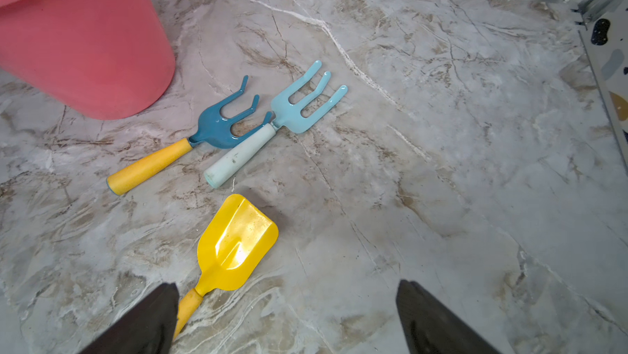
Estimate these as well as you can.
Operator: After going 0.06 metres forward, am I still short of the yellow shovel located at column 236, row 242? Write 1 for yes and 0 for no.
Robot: 1
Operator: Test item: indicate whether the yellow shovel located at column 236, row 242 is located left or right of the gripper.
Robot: left
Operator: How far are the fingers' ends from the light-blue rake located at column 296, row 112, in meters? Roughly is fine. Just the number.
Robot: 0.26
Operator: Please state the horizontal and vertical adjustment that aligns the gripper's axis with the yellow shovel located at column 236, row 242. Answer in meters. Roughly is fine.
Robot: left by 0.06; down by 0.11
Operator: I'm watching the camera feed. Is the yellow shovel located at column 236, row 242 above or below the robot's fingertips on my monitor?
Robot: above
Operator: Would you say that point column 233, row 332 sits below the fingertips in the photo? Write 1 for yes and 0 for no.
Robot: 1
